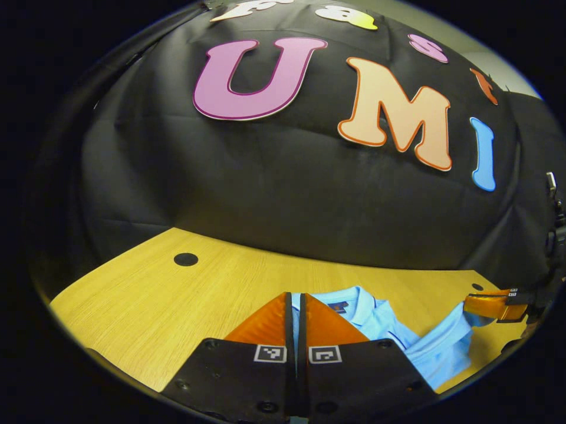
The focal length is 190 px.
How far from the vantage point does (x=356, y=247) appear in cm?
41.1

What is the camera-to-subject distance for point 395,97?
0.305 meters

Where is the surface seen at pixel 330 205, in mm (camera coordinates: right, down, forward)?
(101, -15, 393)

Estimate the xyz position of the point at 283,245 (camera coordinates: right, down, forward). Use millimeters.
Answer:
(0, 89, 431)

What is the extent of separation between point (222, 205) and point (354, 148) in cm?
32.4

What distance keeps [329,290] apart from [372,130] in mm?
390

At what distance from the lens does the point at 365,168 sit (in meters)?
0.363

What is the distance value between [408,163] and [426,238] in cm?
22.9

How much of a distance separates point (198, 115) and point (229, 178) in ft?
0.674

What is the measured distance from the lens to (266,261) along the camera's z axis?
406 mm

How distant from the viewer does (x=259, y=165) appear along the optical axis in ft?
1.278

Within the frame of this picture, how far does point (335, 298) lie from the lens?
0.970 feet

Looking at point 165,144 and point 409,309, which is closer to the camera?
point 409,309

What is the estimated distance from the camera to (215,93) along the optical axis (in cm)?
35.1

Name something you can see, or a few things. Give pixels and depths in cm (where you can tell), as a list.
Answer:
- table (158, 306): 19.8 cm
- shirt (429, 347)

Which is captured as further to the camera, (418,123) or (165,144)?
(165,144)

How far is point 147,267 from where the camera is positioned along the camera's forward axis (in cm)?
28.0
